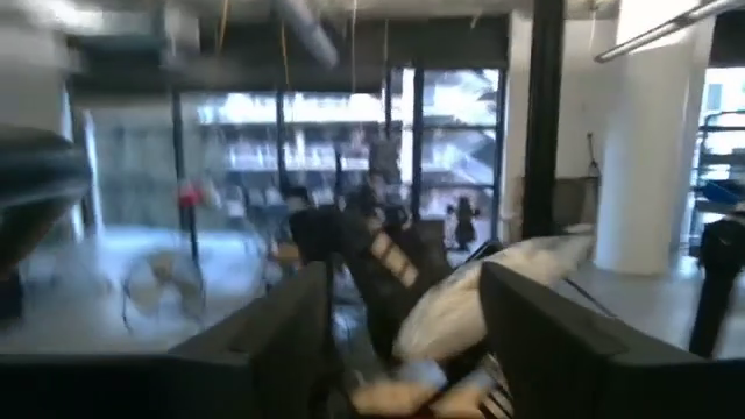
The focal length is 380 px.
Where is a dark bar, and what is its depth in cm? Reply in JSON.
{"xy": [547, 50], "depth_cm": 51.5}
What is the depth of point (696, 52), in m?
3.476
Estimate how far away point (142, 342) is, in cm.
279.6
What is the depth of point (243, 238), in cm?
430.4
